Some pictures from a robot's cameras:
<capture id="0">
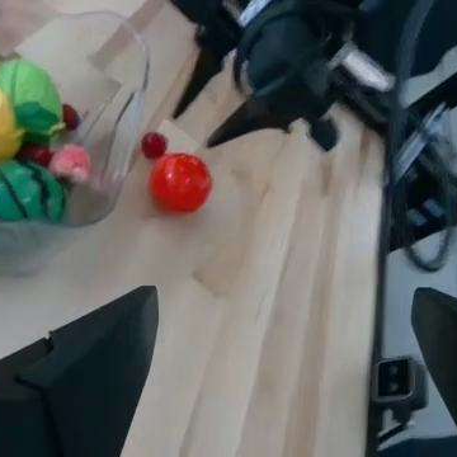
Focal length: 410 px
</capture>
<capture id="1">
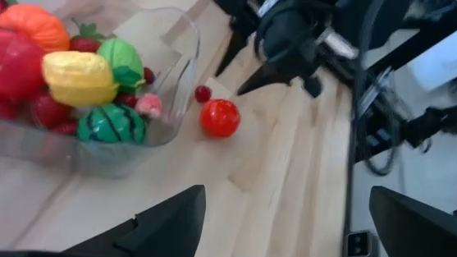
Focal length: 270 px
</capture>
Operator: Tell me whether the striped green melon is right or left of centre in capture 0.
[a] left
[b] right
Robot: a
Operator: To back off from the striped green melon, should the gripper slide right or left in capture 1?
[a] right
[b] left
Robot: a
